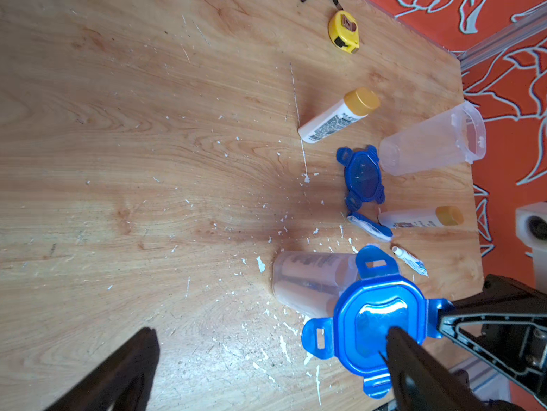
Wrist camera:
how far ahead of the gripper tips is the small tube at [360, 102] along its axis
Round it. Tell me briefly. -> 22 cm forward.
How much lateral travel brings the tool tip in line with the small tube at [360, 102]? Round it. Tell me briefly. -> Probably 10 cm to the right.
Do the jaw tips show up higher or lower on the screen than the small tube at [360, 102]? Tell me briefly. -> The jaw tips are lower in the image.
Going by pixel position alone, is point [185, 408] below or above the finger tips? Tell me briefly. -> Point [185, 408] appears below the finger tips in the frame.
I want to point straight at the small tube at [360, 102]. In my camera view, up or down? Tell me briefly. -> The answer is up.
